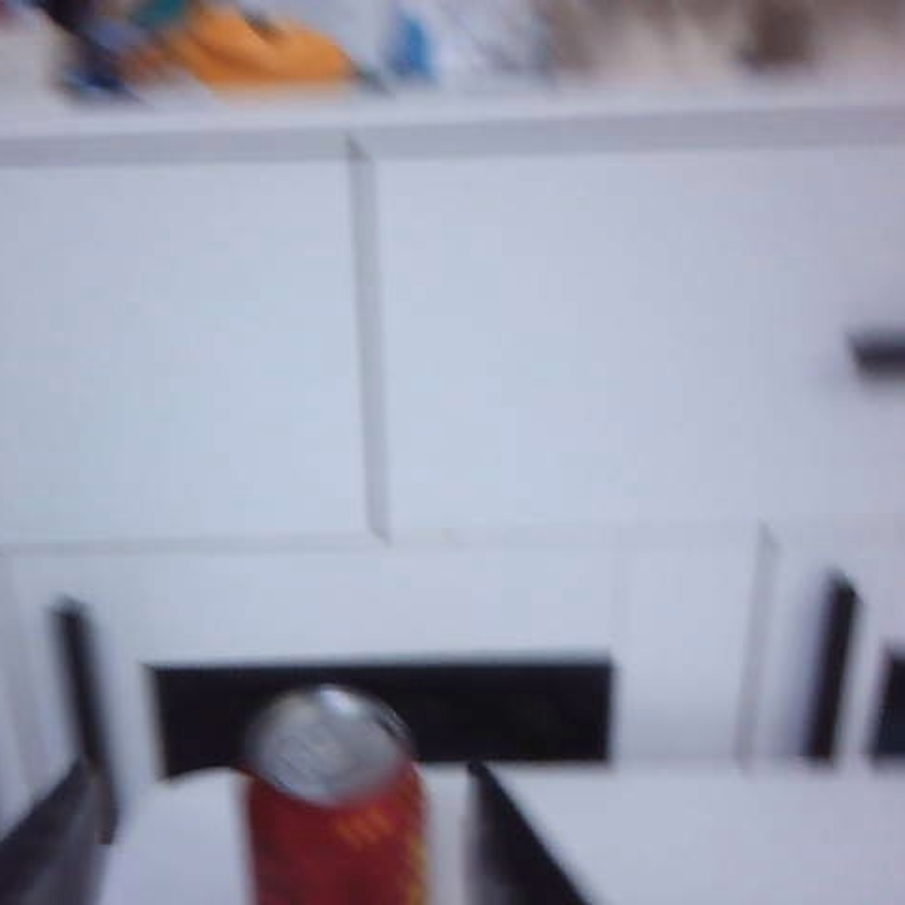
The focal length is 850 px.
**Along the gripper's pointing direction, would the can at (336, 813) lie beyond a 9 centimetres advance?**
yes

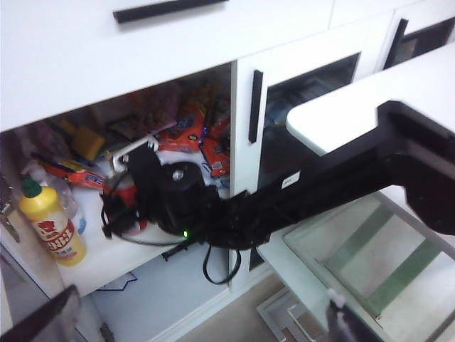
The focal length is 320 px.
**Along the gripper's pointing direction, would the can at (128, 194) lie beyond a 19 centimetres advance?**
yes

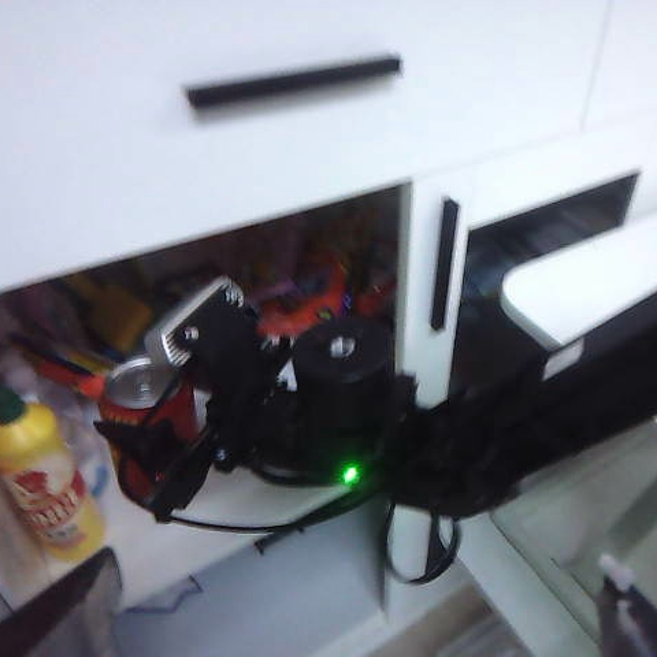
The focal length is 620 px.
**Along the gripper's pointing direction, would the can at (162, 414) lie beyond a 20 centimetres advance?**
yes

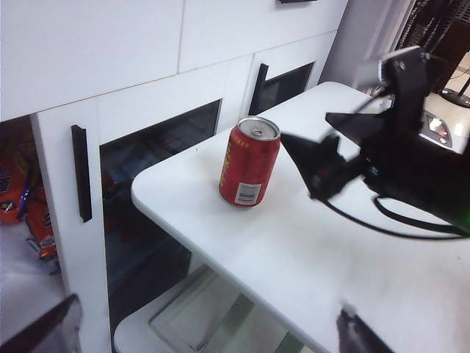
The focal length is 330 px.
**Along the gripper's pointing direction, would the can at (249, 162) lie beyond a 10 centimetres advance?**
yes

